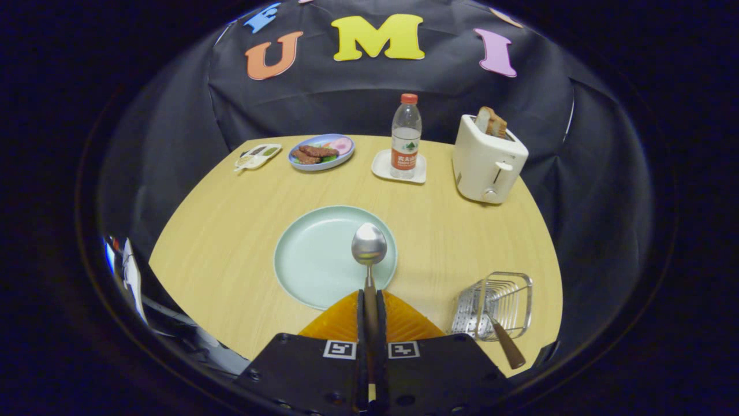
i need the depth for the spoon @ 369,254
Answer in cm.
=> 18.8 cm
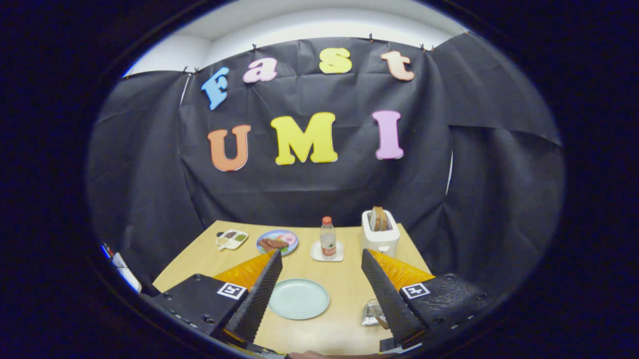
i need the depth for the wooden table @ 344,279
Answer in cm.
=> 47.0 cm
